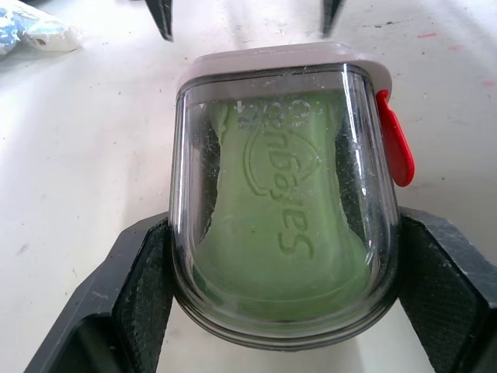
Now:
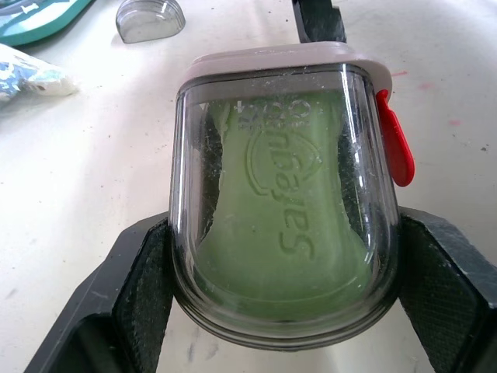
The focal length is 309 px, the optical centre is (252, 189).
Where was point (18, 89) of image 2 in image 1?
[18, 39]
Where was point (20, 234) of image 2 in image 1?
[27, 189]
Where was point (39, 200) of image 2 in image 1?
[45, 156]
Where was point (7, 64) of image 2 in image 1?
[6, 11]
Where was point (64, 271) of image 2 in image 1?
[76, 227]
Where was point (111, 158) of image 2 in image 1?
[121, 114]
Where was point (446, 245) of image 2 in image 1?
on the gripper
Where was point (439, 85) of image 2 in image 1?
[470, 46]
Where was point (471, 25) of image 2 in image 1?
out of view
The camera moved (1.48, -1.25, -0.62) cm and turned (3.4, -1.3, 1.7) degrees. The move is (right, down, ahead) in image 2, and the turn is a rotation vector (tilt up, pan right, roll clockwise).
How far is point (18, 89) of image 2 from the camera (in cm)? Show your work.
Same point in image 1: (18, 39)
Lens distortion: too large to triangulate
Depth by eye ~ 23.7 cm
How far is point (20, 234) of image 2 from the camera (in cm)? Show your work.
Same point in image 1: (27, 189)
Lens distortion: small
With the camera's turn undone = (27, 189) rotated by (-3.4, 1.3, -1.7) degrees = (37, 214)
Disparity in y = 214 - 234 = -20 px
Pixels from centre = 214 - 189 = 25 px
Depth = (focal length * move down - pixels from centre * move ahead) / disparity = (309 * (-1.25) - 25 * (-0.62)) / (-20) = (-386.25 - (-15.5)) / (-20) = -370.75 / (-20) = 18.5 cm
